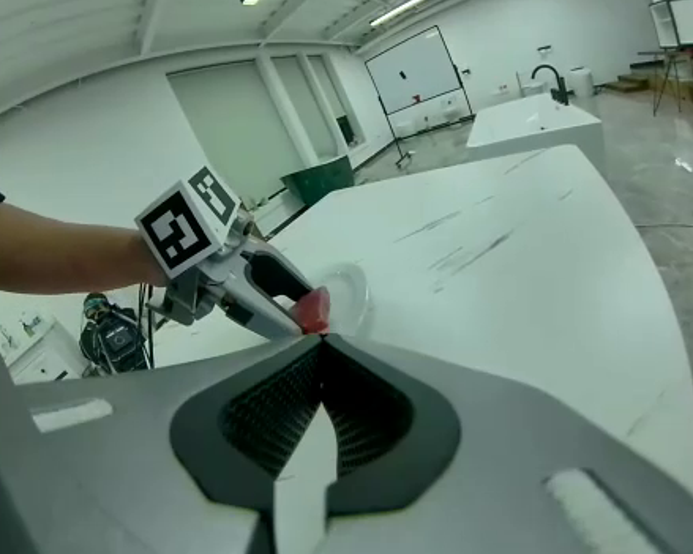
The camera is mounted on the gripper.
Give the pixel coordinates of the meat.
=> [314, 310]
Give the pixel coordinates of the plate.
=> [351, 289]
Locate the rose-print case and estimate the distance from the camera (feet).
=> No rose-print case visible.
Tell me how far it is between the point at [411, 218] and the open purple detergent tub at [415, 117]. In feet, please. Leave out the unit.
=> Can't see any open purple detergent tub.
